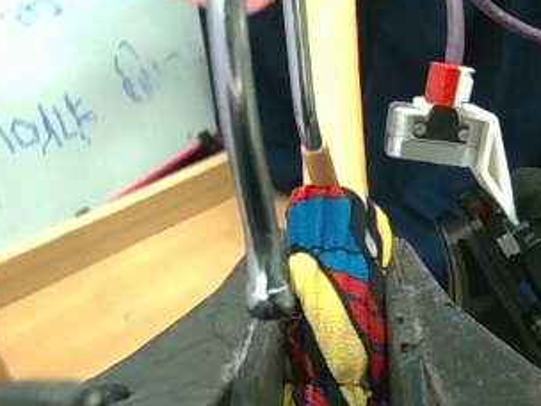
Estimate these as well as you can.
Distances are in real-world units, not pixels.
1. Estimate the distance that separates point [2, 211] and point [171, 358].
69.6 cm.
2. What's the as-the-crow-flies distance from point [15, 178] to point [166, 269]?
16.7 cm.
3. Distance of point [15, 178] from camera < 30 cm? (Y/N)
N.
4. is point [379, 269] behind point [111, 349] depth-wise
(Y/N)
N.
5. Tell me how far into the scene point [355, 175] sits, measured from the camera.
13.3 cm.
